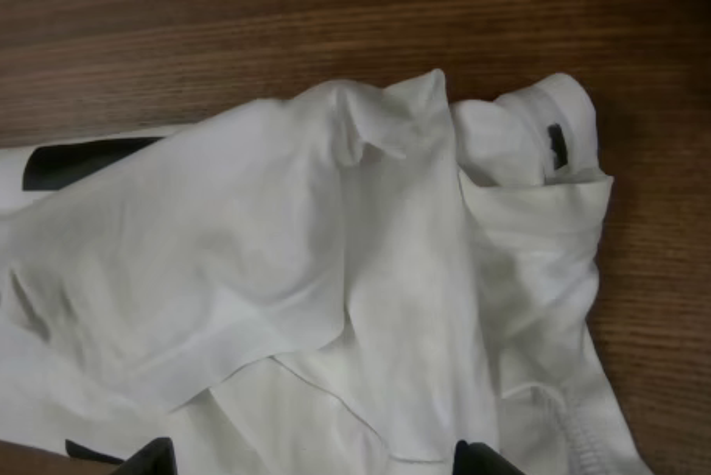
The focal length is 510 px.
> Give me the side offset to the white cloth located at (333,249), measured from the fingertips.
Right 0.2 cm
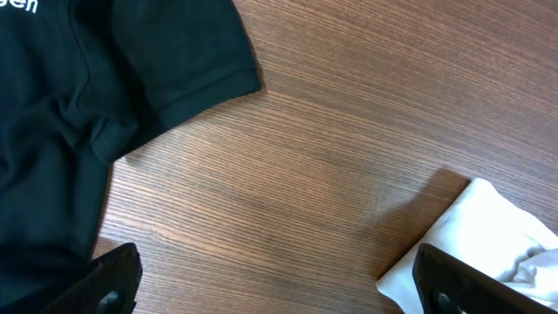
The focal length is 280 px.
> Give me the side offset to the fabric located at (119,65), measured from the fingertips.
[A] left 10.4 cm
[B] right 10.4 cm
[A] left 10.4 cm
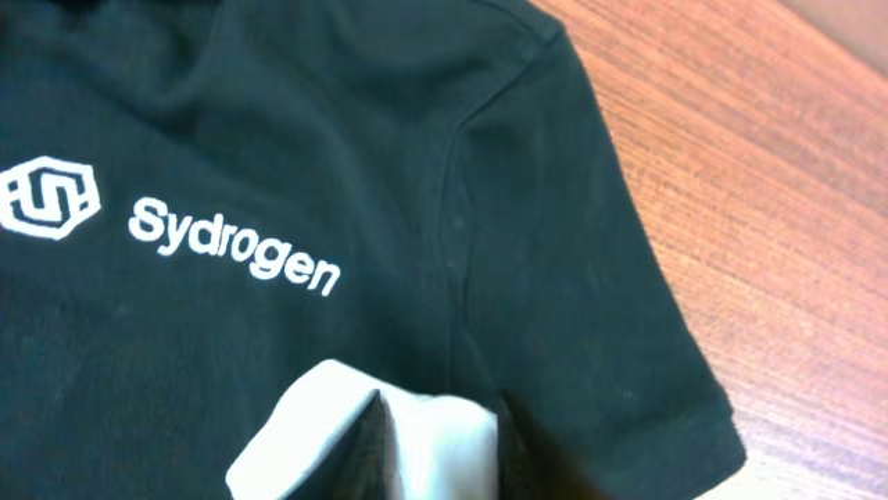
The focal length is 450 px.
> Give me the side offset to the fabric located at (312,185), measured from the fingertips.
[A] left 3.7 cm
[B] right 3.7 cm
[A] left 3.7 cm
